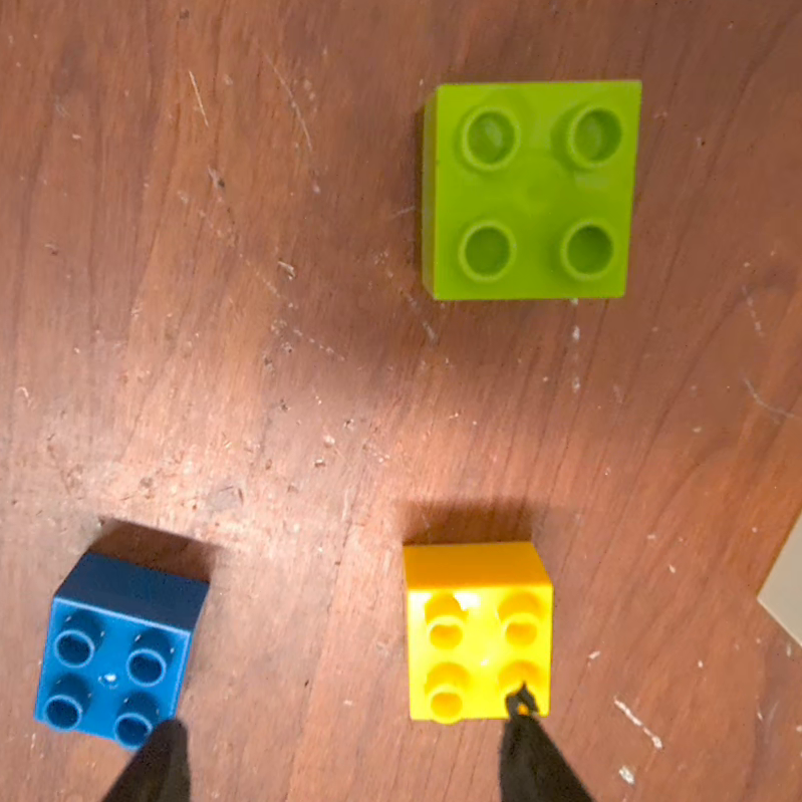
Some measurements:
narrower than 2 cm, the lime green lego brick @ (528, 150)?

no

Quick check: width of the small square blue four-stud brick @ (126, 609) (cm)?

about 3.0 cm

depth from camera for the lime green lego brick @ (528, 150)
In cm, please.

about 10.5 cm

